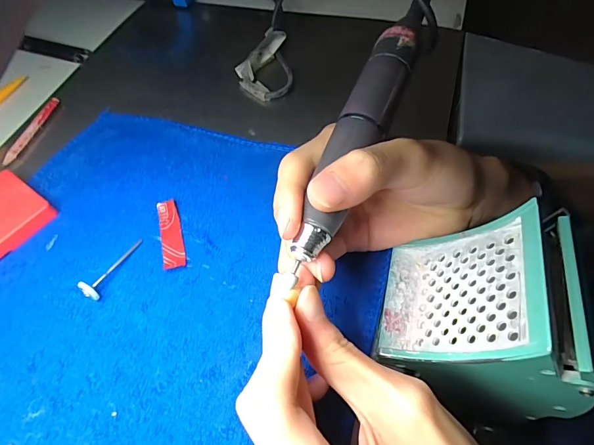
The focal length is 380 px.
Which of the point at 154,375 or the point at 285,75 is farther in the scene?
the point at 285,75

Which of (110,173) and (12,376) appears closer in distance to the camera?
(12,376)

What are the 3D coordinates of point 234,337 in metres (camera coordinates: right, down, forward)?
(-0.037, 0.067, 0.222)

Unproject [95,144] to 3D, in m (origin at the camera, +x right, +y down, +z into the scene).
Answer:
(-0.168, -0.065, 0.316)

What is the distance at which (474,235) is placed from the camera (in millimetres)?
211

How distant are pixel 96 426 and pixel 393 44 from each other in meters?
0.260

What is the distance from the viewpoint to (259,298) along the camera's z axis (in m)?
0.234

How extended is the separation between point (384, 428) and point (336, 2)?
41.0cm

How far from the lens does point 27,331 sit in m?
0.229

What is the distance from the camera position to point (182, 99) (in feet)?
1.142

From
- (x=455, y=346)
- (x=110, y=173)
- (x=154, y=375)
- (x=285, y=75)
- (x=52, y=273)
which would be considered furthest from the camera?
(x=285, y=75)

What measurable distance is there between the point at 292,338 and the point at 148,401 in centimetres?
11.3

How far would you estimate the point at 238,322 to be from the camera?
0.226 m

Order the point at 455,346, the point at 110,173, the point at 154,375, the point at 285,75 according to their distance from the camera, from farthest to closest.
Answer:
the point at 285,75 > the point at 110,173 > the point at 154,375 > the point at 455,346

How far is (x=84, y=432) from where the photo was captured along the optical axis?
19.8cm

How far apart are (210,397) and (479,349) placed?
140mm

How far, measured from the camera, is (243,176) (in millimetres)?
286

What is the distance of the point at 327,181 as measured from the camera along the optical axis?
163 mm

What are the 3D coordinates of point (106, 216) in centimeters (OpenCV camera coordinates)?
(-13.8, -0.4, 27.3)

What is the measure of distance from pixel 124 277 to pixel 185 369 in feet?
0.248

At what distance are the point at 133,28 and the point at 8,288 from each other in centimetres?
31.0

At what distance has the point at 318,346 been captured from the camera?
16.0cm
